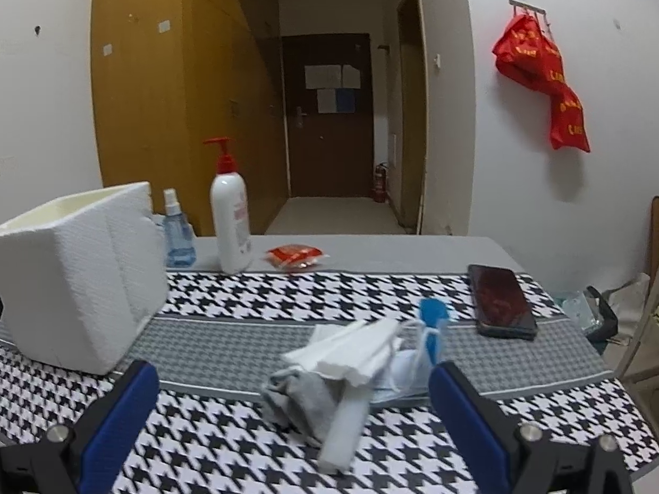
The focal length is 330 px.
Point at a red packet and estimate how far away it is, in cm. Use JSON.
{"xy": [295, 256], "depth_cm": 47.4}
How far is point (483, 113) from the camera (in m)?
1.052
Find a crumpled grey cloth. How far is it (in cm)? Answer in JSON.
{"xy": [293, 394], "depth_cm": 21.3}
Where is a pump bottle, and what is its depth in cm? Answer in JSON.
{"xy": [231, 222], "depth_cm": 45.1}
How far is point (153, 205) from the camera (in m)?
1.592
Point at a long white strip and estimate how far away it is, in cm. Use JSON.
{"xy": [346, 426], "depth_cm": 21.0}
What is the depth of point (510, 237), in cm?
124.8
